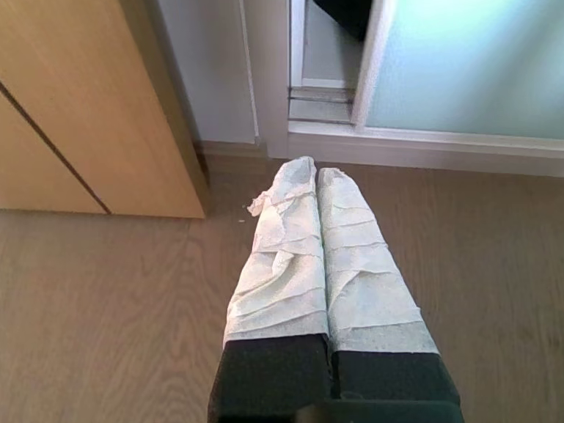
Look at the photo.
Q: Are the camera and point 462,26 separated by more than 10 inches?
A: Yes
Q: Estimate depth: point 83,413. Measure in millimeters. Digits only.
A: 638
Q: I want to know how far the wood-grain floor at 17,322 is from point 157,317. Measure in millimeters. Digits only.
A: 207
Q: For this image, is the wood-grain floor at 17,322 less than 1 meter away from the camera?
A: Yes
